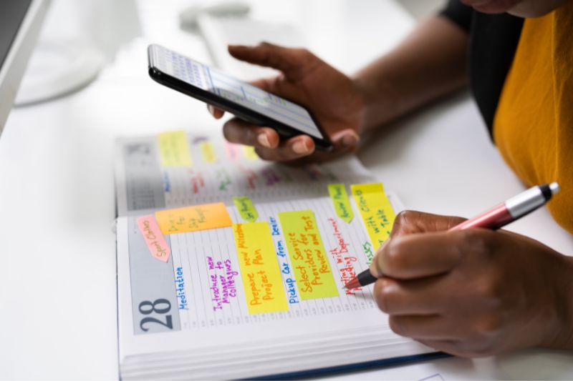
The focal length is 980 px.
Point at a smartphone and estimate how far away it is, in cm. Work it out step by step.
Location: (233, 96)
Edge pixels: (147, 56), (331, 143)
Size in pixels = √((331 − 147)² + (143 − 56)²) = 204 px
True size ≈ 14.3 cm
Depth = focal length × true size ÷ size in pixels = 980 × 14.3 ÷ 204 = 68.7 cm
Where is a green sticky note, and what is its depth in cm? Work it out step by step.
Location: (308, 255)
Edge pixels: (293, 211), (321, 297)
Size in pixels = √((321 − 293)² + (297 − 211)²) = 90 px
True size ≈ 5.7 cm
Depth = focal length × true size ÷ size in pixels = 980 × 5.7 ÷ 90 = 62.1 cm
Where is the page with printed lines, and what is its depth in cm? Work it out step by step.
Location: (243, 264)
Edge pixels: (118, 217), (427, 350)
Size in pixels = √((427 − 118)² + (350 − 217)²) = 336 px
True size ≈ 20.8 cm
Depth = focal length × true size ÷ size in pixels = 980 × 20.8 ÷ 336 = 60.7 cm
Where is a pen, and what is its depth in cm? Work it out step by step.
Location: (488, 219)
Edge pixels: (344, 287), (557, 186)
Size in pixels = √((557 − 344)² + (287 − 186)²) = 236 px
True size ≈ 12.9 cm
Depth = focal length × true size ÷ size in pixels = 980 × 12.9 ÷ 236 = 53.6 cm
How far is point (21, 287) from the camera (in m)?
0.614
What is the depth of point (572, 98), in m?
0.633
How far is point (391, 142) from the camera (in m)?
0.797
